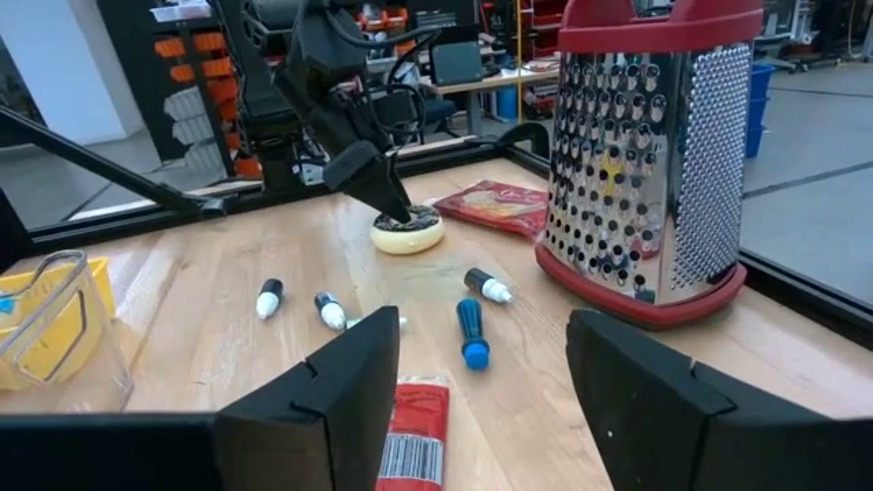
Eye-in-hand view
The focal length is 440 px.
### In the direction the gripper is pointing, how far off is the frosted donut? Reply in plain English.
Approximately 34.9 cm.

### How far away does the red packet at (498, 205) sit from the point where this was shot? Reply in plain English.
Its depth is about 53.4 cm.

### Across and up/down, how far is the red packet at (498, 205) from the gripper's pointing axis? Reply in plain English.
Shift 6.1 cm right and 8.5 cm down.

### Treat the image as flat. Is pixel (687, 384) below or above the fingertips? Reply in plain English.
Pixel (687, 384) appears below the fingertips in the image.

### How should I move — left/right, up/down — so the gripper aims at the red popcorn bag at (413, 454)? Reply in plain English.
Shift 2.4 cm left and 13.3 cm down.

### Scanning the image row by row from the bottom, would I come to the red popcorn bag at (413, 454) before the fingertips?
Yes.

